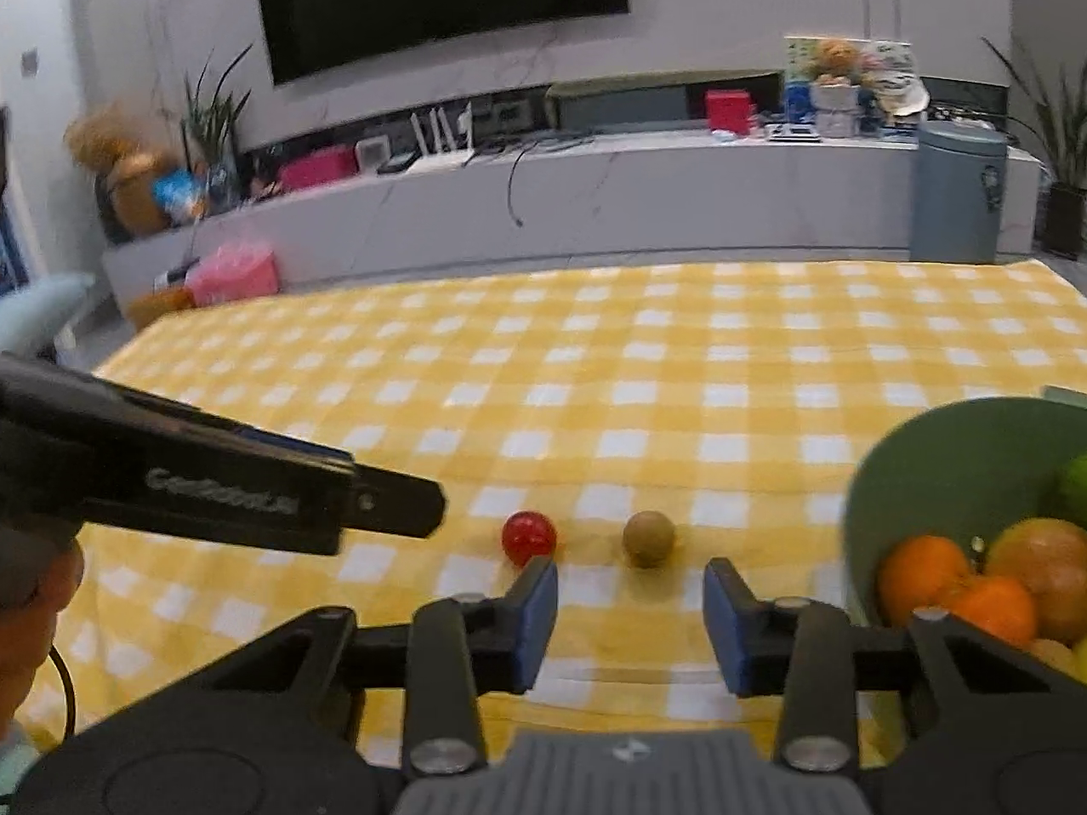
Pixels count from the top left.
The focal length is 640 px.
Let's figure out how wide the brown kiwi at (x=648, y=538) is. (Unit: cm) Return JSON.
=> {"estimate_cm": 2.7}
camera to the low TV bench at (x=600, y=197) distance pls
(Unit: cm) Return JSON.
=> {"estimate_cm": 173.6}
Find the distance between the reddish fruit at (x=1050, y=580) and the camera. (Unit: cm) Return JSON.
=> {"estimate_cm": 21.2}
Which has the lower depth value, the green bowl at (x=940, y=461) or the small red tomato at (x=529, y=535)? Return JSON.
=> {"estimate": "green bowl"}
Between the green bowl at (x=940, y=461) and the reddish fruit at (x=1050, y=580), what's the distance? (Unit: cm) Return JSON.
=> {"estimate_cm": 7.8}
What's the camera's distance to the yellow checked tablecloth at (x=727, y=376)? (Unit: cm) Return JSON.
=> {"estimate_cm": 45.5}
